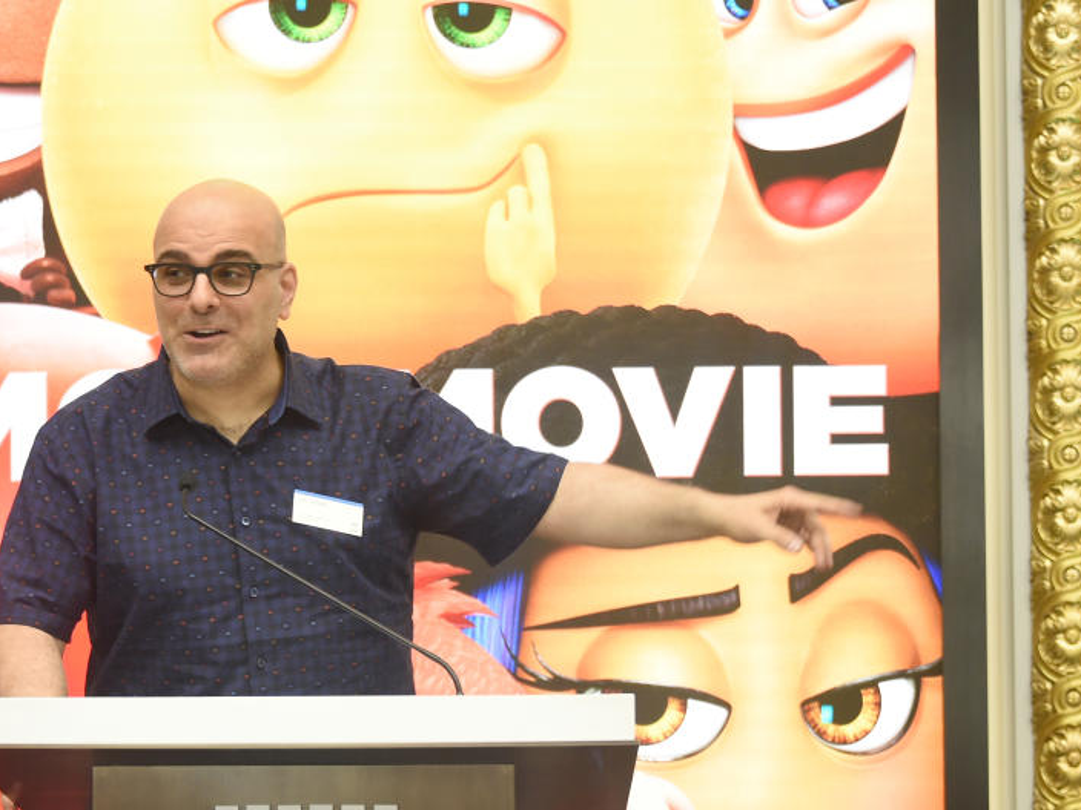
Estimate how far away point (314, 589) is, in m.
3.715
